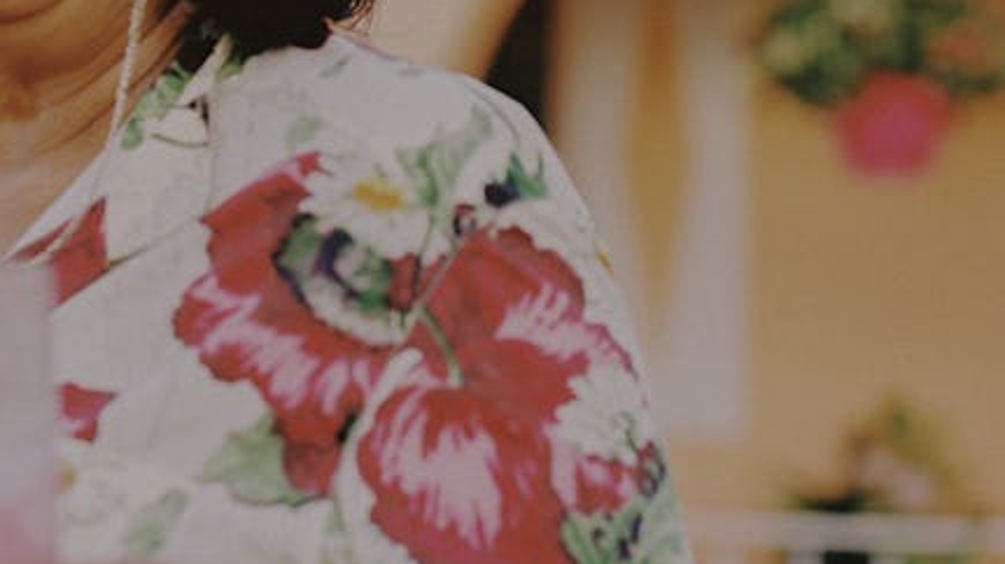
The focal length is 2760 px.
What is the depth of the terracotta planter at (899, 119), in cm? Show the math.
Edges: (833, 120), (950, 120)
Physical size ≈ 28.6 cm
Size in the image = 950 - 833 = 117 px
Depth = focal length · physical size / size in the image = 2760 · 28.6 / 117 = 674.7 cm
